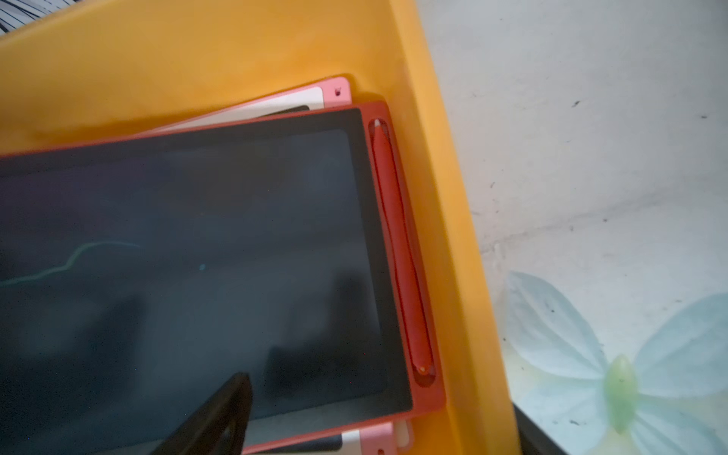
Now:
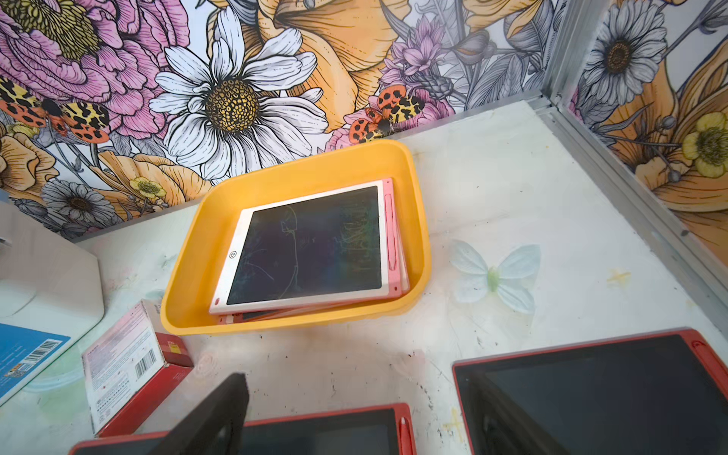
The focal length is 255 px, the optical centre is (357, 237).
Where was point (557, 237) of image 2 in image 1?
out of view
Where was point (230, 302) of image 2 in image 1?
out of view
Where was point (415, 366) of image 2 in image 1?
out of view
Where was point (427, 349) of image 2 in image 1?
out of view
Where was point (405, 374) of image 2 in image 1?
out of view
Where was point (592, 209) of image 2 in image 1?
out of view
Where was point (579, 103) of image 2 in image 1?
out of view
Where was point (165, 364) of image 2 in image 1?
out of view
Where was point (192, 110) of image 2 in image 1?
out of view
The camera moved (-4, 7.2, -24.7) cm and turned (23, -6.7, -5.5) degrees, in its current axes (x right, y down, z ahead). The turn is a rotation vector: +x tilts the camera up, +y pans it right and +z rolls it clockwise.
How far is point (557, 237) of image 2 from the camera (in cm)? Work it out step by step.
In image 1: out of view, so can't triangulate
Depth by eye ~ 32.0 cm
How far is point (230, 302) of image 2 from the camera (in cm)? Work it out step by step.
In image 1: out of view, so can't triangulate
Depth by eye ~ 37.4 cm
